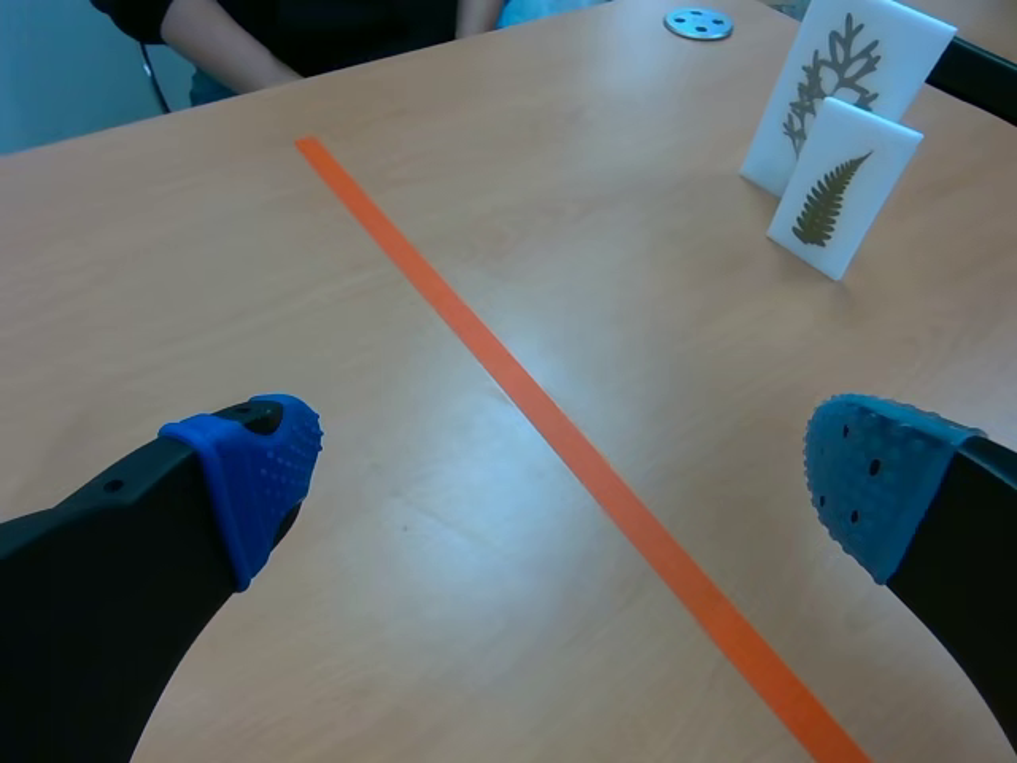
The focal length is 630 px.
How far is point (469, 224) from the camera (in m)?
0.46
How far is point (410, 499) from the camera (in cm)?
32.8
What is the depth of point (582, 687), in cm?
27.8
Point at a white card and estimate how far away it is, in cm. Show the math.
Pixel: (855, 154)
Edges: (799, 255), (874, 116)
Span in the image = √((874 − 799)² + (255 − 116)²) = 158 px
Real span ≈ 10.3 cm
Depth = focal length × real span / span in the image = 630 × 10.3 / 158 = 41.1 cm
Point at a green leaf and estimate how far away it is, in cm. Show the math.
Pixel: (817, 221)
Edges: (805, 243), (845, 162)
Span in the image = √((845 − 805)² + (243 − 162)²) = 90 px
Real span ≈ 6.1 cm
Depth = focal length × real span / span in the image = 630 × 6.1 / 90 = 42.7 cm
